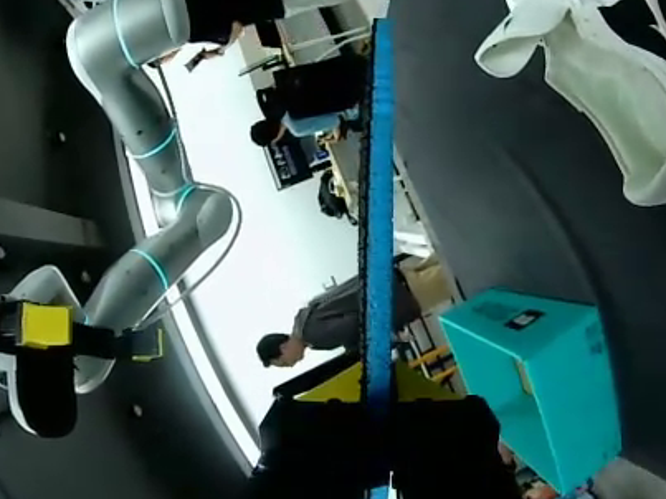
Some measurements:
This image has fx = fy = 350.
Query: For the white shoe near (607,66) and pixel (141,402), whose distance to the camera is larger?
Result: Pixel (141,402)
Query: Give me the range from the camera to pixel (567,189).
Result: 0.36 metres
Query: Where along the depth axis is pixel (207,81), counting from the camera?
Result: 3.32 metres
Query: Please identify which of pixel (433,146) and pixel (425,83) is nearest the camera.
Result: Pixel (425,83)
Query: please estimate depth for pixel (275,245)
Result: 3.30 metres
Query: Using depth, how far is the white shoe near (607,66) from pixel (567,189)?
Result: 0.24 metres
